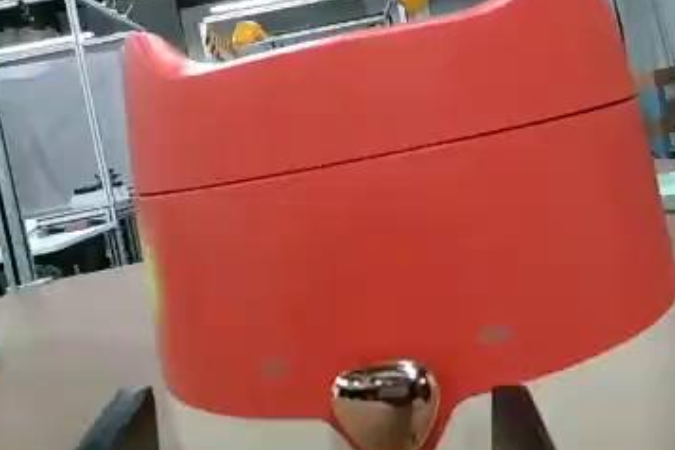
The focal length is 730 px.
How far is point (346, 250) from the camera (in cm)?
17.7
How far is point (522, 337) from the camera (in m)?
0.18
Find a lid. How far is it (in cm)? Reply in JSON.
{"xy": [528, 57], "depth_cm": 18.1}
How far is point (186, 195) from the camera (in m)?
0.19
